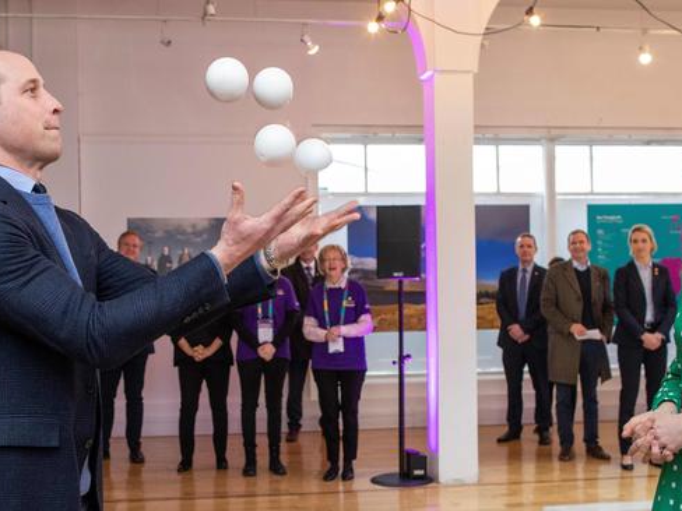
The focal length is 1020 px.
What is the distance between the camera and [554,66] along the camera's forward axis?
10.5m

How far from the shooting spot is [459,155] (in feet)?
23.6

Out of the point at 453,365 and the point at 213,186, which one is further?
the point at 213,186

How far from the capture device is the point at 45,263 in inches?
71.5

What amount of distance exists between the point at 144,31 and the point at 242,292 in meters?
8.44

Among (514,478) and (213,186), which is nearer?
(514,478)

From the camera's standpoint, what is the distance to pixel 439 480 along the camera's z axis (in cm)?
727

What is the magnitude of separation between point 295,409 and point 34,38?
4.34m

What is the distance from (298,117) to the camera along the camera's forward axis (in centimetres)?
1014

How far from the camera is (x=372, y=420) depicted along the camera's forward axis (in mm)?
10292

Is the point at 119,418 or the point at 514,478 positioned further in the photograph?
the point at 119,418

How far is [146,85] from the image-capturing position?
9998 mm

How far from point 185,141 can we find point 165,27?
1.12m

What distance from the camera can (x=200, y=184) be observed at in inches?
396

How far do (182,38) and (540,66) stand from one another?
3.65 metres

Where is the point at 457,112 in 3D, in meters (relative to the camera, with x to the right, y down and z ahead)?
(0.83, -1.02, 7.18)

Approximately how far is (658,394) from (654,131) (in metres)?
8.69

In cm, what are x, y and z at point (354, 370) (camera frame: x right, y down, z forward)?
(10, 88, 772)

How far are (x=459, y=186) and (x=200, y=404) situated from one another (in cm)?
413

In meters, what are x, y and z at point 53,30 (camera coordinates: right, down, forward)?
(-2.76, -2.17, 9.85)

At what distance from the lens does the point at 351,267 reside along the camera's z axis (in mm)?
10565
